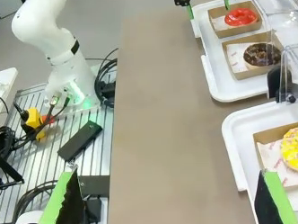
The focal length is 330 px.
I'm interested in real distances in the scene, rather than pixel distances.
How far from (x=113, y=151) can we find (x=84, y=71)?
1.420 ft

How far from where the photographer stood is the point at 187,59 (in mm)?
878

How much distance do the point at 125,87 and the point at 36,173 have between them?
0.39 metres

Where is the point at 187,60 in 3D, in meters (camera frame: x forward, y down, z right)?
(0.871, -0.139, 0.104)

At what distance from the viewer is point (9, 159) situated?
1.02 metres

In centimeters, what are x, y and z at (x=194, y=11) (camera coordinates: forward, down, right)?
(100.3, -32.2, 14.6)

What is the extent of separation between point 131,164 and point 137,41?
467 millimetres

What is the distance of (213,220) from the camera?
54.6 cm

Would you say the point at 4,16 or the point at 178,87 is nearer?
the point at 178,87

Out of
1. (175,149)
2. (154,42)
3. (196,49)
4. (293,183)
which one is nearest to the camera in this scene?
(293,183)

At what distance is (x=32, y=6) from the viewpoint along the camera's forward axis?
33.85 inches

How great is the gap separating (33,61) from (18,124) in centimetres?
196.1

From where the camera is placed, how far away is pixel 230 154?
596mm

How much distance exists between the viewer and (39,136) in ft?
3.43

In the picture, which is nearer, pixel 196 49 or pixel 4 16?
pixel 196 49

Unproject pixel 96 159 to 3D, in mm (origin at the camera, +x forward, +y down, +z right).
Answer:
(924, 138, -151)

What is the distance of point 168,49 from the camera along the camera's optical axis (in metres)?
0.93

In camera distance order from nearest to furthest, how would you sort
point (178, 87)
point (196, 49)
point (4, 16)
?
point (178, 87) → point (196, 49) → point (4, 16)

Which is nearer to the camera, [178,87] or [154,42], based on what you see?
[178,87]

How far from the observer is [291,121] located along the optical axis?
60.8 cm

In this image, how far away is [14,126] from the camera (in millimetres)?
1143

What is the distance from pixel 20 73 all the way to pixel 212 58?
8.046ft

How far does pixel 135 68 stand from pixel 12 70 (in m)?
0.66
